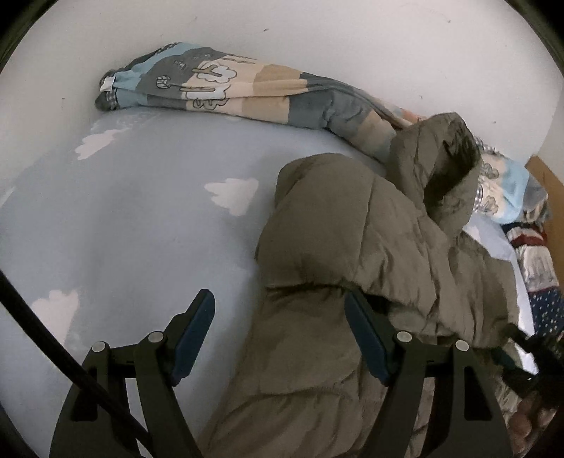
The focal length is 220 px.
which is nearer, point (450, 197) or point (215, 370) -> point (215, 370)
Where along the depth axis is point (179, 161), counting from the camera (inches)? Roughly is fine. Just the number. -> 13
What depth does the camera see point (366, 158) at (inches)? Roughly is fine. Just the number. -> 19
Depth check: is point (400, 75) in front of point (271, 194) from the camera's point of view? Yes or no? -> no
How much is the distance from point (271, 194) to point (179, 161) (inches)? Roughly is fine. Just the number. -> 7
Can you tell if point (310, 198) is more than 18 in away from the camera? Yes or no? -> no
